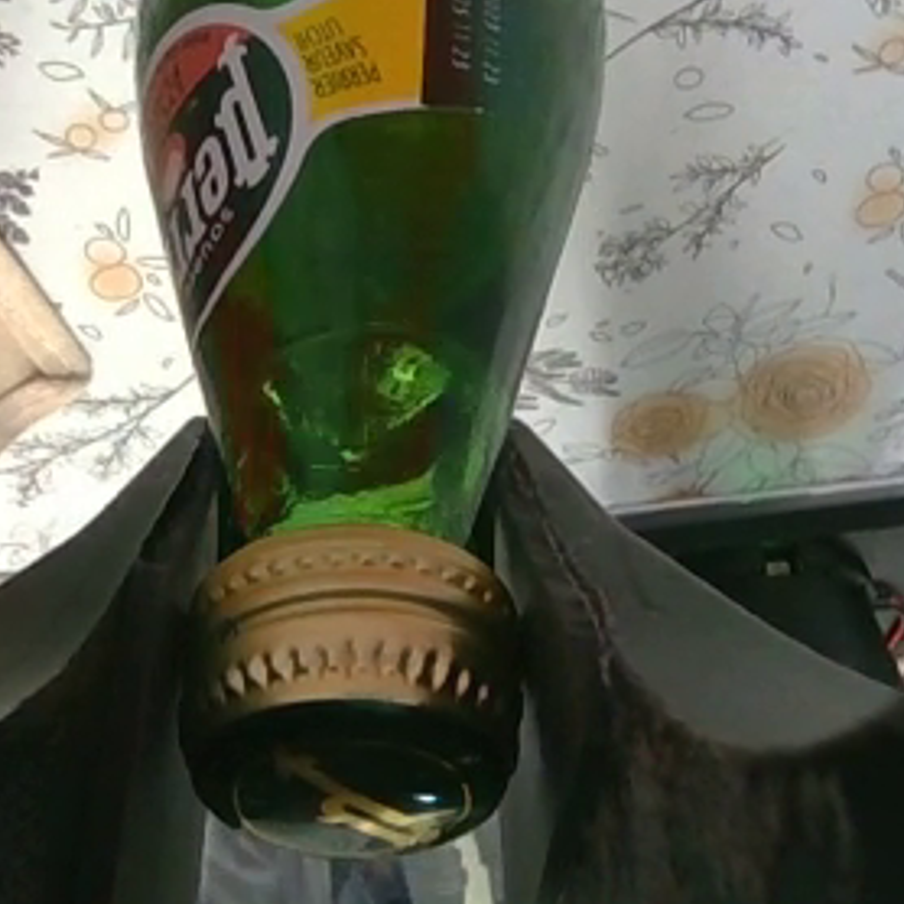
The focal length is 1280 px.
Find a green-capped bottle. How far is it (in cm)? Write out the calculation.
Position in the image: (369, 73)
Opposite edges: (177, 274), (551, 274)
Apparent size = 551 - 177 = 374 px
True size ≈ 4.2 cm
Distance from the camera = focal length × true size / apparent size = 1280 × 4.2 / 374 = 14.4 cm
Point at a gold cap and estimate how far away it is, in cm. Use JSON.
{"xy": [356, 697], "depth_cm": 10.3}
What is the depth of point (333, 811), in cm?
10.9
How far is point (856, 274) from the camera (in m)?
0.339
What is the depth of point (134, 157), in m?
0.300
